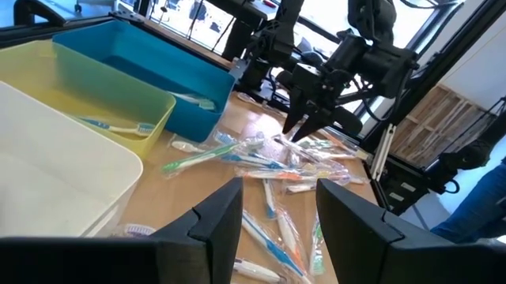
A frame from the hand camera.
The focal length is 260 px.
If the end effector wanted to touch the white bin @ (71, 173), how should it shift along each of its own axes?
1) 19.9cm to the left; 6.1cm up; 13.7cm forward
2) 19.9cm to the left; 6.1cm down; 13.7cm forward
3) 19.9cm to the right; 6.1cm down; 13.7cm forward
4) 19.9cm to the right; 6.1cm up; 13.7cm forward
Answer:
2
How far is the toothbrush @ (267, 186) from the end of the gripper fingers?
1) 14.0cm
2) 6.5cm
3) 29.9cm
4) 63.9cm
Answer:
3
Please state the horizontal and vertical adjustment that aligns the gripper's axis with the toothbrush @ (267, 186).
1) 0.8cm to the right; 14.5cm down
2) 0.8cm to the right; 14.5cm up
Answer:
1
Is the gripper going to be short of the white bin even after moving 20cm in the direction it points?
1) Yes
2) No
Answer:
2
